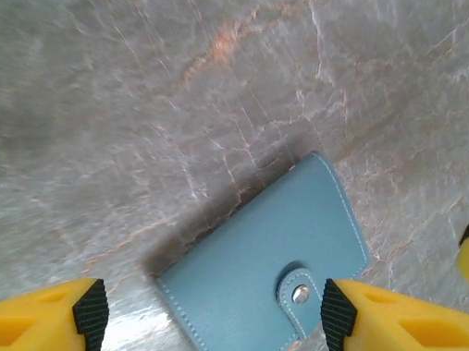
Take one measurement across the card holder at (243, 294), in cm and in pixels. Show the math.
True size: about 10.4 cm
Opposite edges: (191, 341), (351, 209)
Apparent size = sqrt((351 - 191)^2 + (341 - 209)^2) = 207 px
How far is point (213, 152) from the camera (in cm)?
17.4
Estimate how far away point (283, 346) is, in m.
0.177
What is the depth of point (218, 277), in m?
0.158
